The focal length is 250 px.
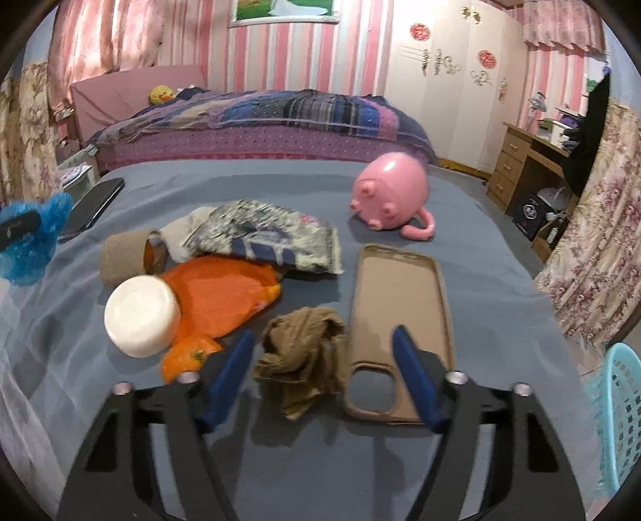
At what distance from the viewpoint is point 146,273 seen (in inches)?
6.30

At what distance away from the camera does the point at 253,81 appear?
2346mm

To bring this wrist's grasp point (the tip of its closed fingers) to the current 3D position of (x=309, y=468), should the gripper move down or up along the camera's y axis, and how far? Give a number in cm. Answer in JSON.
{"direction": "down", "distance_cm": 7.0}

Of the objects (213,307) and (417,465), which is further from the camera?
(213,307)

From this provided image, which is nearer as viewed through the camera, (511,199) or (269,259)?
(269,259)

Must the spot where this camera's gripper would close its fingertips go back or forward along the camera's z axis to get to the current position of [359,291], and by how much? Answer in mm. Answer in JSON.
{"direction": "forward", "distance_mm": 58}

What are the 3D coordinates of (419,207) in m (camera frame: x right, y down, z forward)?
(0.111, -0.062, 0.257)

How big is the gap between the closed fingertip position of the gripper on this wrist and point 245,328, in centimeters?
5.9

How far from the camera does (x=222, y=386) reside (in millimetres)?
70

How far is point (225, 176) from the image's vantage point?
0.293 metres

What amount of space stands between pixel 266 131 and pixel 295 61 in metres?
2.108

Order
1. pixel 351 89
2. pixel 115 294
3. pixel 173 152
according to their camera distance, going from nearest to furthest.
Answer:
pixel 115 294 → pixel 173 152 → pixel 351 89

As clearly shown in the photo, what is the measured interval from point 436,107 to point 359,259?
2.536m

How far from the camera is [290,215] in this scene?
0.724ft

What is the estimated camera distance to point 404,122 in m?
0.974

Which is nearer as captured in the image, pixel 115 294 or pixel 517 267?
pixel 115 294

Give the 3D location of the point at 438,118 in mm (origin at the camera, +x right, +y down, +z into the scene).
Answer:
(1184, -1451, 1964)

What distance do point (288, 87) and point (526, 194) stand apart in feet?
9.014

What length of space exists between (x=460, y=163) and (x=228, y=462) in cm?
290.7

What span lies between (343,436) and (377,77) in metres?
3.157

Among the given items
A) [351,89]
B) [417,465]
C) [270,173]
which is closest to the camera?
[417,465]

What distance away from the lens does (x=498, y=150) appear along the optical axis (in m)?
2.009

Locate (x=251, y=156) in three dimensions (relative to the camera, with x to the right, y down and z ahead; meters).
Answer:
(-0.337, -0.517, 1.089)

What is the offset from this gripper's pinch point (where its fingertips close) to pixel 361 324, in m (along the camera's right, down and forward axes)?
(0.027, 0.006, 0.036)

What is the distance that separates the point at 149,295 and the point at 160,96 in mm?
2506

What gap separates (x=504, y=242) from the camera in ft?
0.906

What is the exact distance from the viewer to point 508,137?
1.448 m
